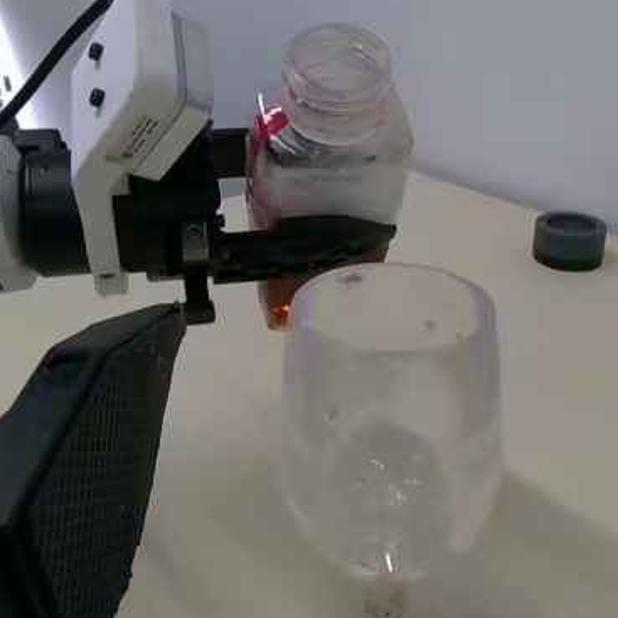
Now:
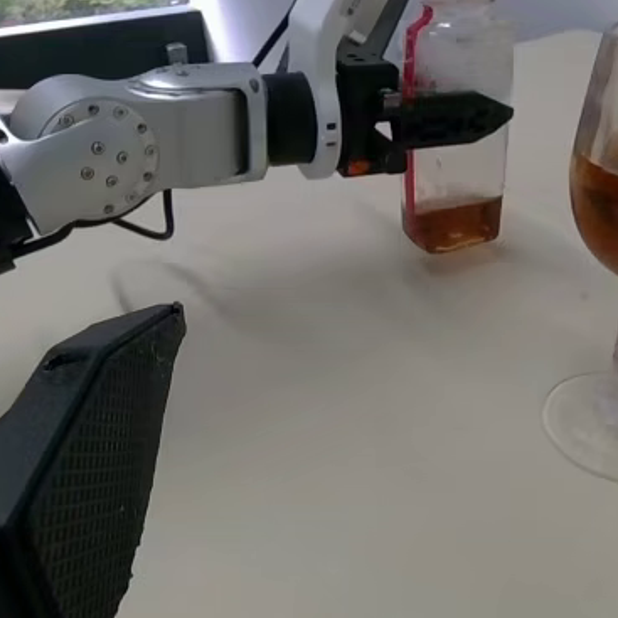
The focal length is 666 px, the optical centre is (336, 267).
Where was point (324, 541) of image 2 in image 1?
out of view
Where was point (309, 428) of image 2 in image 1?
out of view
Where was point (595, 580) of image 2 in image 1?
out of view
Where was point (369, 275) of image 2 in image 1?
hidden
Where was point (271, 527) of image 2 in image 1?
out of view
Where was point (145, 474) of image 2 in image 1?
on the gripper
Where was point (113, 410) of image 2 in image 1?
on the gripper
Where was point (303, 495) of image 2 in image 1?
out of view
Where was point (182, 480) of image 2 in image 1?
out of view
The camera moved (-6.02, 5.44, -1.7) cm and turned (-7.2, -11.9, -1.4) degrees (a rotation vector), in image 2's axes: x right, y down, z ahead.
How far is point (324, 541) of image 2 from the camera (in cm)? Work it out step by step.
Same point in image 1: out of view, so can't triangulate
Depth by eye ~ 26.1 cm
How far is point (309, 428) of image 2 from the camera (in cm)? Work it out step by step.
Same point in image 1: out of view, so can't triangulate
Depth by eye ~ 31.2 cm
